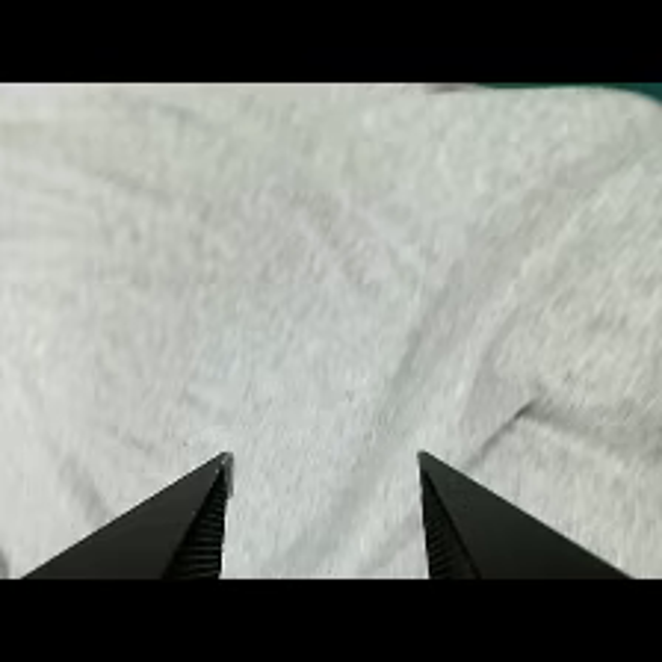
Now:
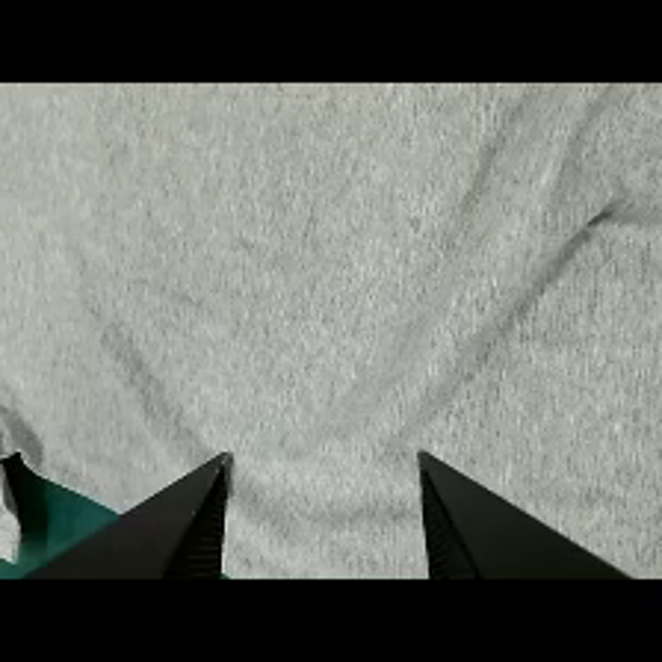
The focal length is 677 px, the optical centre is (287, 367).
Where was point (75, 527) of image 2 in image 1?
hidden
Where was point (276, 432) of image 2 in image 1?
hidden
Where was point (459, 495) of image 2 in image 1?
on the gripper
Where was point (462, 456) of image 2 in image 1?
hidden
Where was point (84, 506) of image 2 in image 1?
hidden
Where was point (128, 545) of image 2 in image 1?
on the gripper
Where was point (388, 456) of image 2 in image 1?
hidden
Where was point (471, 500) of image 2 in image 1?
on the gripper
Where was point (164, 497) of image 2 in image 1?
on the gripper
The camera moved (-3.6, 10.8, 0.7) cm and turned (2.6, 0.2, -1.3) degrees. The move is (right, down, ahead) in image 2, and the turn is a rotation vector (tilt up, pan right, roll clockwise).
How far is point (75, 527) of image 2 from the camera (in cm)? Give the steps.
Same point in image 1: hidden, so can't triangulate
Depth ≈ 49.8 cm
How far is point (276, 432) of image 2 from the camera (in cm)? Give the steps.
Same point in image 1: hidden, so can't triangulate
Depth ≈ 40.2 cm
